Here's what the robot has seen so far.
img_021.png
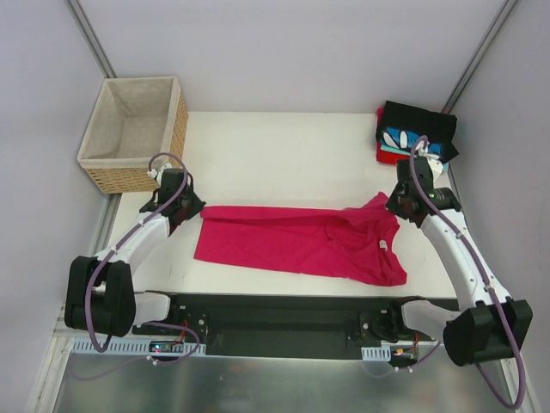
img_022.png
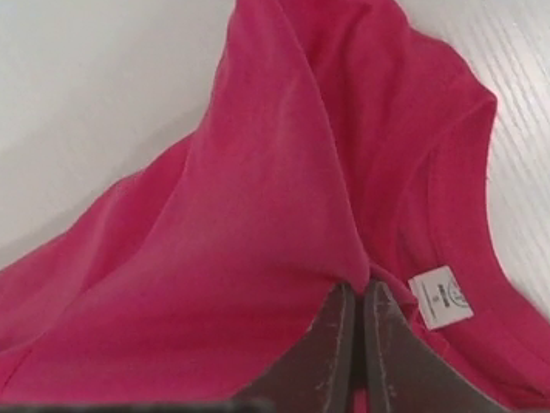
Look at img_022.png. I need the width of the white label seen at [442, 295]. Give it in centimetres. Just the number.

2.0

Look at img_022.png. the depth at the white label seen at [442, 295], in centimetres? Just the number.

27.7

